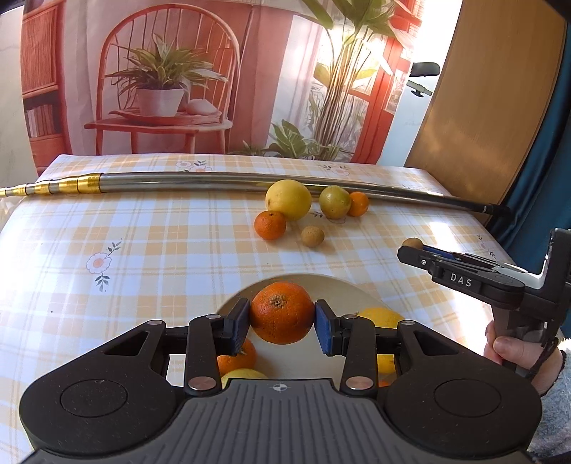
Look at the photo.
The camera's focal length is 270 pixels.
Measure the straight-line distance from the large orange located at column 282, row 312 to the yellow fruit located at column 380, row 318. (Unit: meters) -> It's about 0.119 meters.
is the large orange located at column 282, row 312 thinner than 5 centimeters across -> Yes.
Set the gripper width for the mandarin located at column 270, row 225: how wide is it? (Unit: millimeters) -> Close to 39 millimeters.
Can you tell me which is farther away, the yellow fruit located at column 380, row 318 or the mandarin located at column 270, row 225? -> Looks like the mandarin.
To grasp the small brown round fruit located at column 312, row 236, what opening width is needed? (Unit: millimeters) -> Around 30 millimeters, I'd say.
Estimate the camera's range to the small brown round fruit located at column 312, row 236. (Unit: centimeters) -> About 31.8 centimeters from the camera.
